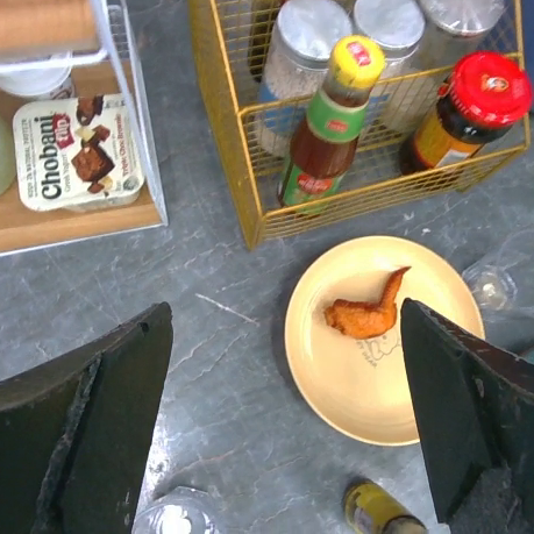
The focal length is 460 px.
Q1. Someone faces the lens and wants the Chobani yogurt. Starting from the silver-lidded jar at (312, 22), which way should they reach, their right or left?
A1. right

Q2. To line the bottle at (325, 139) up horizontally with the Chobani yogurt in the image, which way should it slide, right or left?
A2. left

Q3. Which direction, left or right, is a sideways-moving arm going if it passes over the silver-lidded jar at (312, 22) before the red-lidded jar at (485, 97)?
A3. right

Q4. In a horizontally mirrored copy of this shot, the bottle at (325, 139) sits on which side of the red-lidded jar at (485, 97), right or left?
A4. right

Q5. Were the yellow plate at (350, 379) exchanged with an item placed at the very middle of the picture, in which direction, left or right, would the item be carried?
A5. right

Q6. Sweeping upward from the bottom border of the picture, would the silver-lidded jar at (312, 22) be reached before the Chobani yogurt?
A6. no

